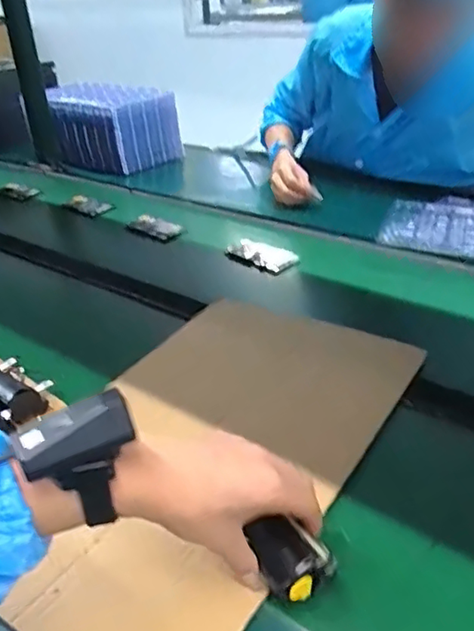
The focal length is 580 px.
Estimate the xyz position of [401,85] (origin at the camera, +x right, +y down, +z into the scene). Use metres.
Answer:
(0.286, -0.399, 1.072)

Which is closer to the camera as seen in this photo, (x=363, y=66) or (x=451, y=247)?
(x=451, y=247)

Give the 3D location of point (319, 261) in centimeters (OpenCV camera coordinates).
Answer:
(13.0, -8.3, 93.8)

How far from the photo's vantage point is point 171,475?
365mm

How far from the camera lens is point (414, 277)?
897 mm

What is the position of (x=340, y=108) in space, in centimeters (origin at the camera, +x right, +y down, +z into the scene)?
(20.2, -40.6, 119.7)

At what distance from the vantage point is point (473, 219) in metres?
0.983

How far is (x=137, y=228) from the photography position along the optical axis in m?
1.132

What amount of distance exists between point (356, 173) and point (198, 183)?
43.0 centimetres

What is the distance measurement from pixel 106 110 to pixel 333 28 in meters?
0.525

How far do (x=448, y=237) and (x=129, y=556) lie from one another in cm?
69.5

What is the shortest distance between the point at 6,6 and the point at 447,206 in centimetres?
85.4

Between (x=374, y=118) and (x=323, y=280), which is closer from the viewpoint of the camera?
(x=323, y=280)

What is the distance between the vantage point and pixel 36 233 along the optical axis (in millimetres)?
1323

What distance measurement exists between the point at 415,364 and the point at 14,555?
49.1 centimetres

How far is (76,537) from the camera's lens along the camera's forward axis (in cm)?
47.2

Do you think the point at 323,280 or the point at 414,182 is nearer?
the point at 323,280

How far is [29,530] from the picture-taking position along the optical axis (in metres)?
0.335

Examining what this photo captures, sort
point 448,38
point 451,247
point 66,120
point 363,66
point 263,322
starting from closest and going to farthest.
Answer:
point 263,322
point 451,247
point 448,38
point 363,66
point 66,120

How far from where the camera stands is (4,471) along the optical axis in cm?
33.8

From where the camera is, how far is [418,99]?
1.074 meters

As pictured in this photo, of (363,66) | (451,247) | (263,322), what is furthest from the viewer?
(363,66)

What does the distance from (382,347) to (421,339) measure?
0.728 ft
